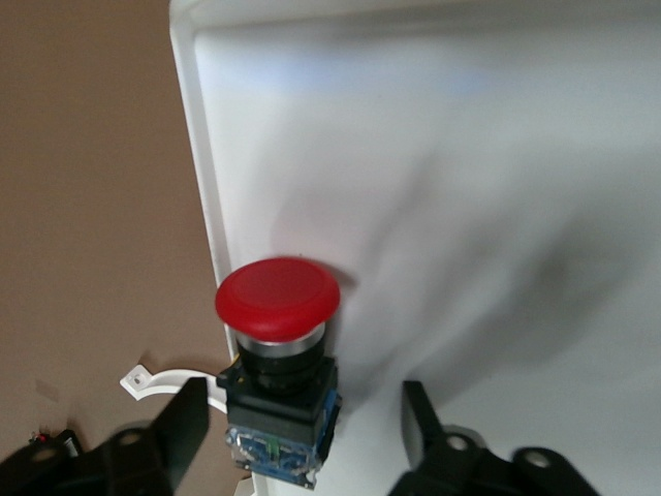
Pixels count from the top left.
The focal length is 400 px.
If a photographer sorted just the red-capped button seen at x=274, y=300 and the white curved strip into near and far layers, would the red-capped button seen at x=274, y=300 go in the foreground or the background?
A) the background
B) the foreground
-> B
Is the statement 'the white curved strip is to the right of the gripper, as the camera sees it' true or false?
A) false
B) true
-> A
Seen from the reverse side of a transparent slide of this photo, which side of the red-capped button seen at x=274, y=300 is the white curved strip on: right or left?
A) left
B) right
-> B
Dragging both straight at the camera, does the white curved strip reach it before the red-capped button seen at x=274, y=300?
A) yes
B) no
-> B
